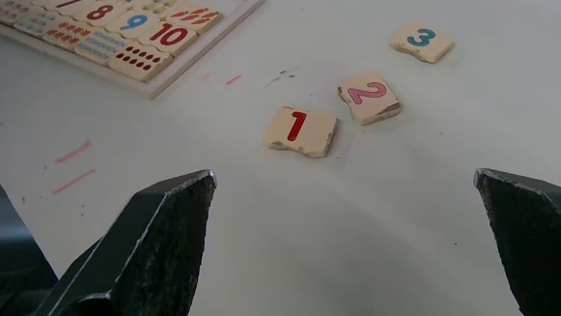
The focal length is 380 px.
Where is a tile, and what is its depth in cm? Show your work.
Pixel: (305, 131)
Endpoints: (272, 124), (332, 138)
Size in the image = √((332 - 272)² + (138 - 124)²) = 62 px
Actual size ≈ 3.4 cm
Depth = focal length · actual size / size in the image = 380 · 3.4 / 62 = 20.8 cm
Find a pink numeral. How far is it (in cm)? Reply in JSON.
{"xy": [380, 90], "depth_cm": 22.5}
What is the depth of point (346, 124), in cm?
21.4
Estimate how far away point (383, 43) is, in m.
0.258
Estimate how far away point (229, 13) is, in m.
0.290
